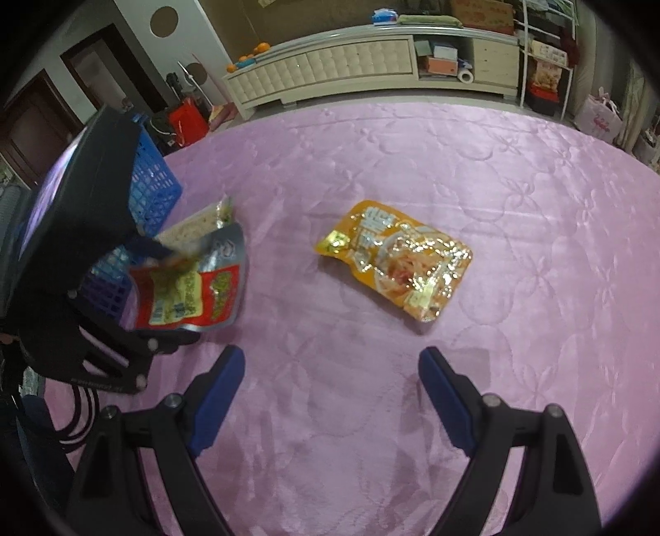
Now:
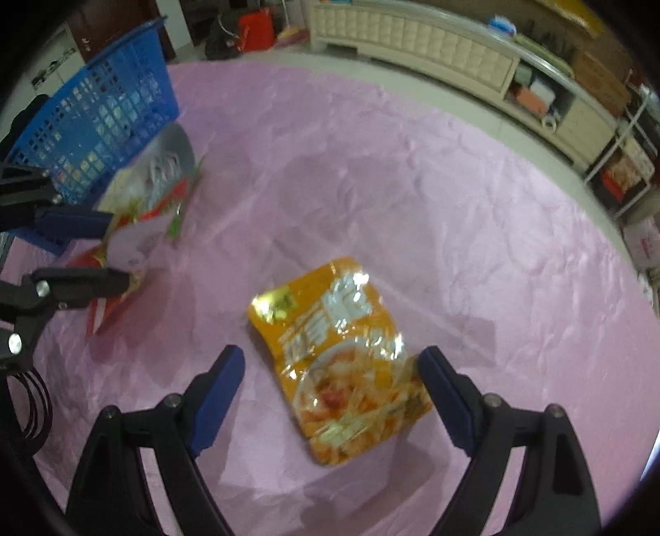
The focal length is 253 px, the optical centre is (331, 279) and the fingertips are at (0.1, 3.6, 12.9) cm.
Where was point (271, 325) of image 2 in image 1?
[337, 252]
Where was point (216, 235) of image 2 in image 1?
[266, 233]
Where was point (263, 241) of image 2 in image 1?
[303, 219]
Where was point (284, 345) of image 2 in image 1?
[352, 257]
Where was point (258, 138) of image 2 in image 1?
[260, 172]
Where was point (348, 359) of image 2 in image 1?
[397, 246]
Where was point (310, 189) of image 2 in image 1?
[317, 180]
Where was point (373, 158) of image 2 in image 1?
[346, 148]
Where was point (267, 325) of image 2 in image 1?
[335, 253]
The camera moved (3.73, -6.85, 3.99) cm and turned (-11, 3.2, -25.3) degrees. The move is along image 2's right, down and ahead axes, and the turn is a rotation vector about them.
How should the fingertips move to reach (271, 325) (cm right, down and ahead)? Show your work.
Same point in image 1: (337, 252)
Lens distortion: small
Corrected for the turn = (337, 252) rotated by (11, -3.2, 25.3) degrees = (345, 205)
Shift in y = 205 - 325 = -120 px
Pixels from centre = 205 - 279 = -74 px
Depth = (focal length · move down - pixels from centre · move ahead) / shift = (253 · (-6.85) - (-74) · 3.99) / (-120) = (-1733.05 - (-295.26)) / (-120) = -1437.79 / (-120) = 12.0 cm
Right of the camera = (x - centre x) · depth / focal length = (271 - 331) · 12.0 / 253 = -2.8 cm
Down from the camera = (y - centre y) · depth / focal length = (325 - 279) · 12.0 / 253 = 2.2 cm
Offset = (right, down, depth) - fingertips = (-2.8, 2.2, 12.0) - (0.1, 3.6, 12.9) = (-2.9, -1.4, -0.9) cm
If I closed now, would that point be between the fingertips? maybe
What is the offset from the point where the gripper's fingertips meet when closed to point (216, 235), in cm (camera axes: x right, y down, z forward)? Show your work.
Same point in image 1: (266, 233)
Lens distortion: small
Corrected for the turn = (266, 233) rotated by (11, -3.2, 25.3) degrees = (286, 152)
Shift in y = 152 - 235 = -83 px
Pixels from centre = 152 - 279 = -127 px
Depth = (focal length · move down - pixels from centre · move ahead) / shift = (253 · (-6.85) - (-127) · 3.99) / (-83) = (-1733.05 - (-506.73)) / (-83) = -1226.32 / (-83) = 14.8 cm
Right of the camera ≈ -7.3 cm
Down from the camera ≈ -2.8 cm
Offset = (right, down, depth) - fingertips = (-7.3, -2.8, 14.8) - (0.1, 3.6, 12.9) = (-7.4, -6.4, 1.9) cm
If I closed now, would that point be between the fingertips? no
